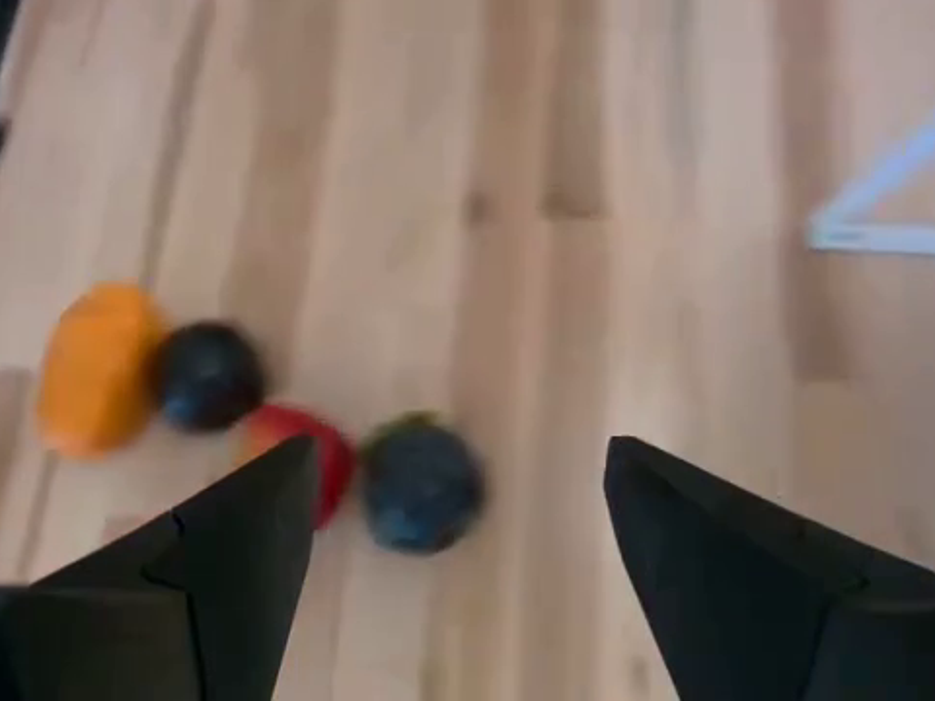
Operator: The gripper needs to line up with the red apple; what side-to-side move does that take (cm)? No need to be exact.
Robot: Just about 7 centimetres to the left.
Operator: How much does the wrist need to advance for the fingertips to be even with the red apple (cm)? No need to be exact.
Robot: Approximately 17 centimetres.
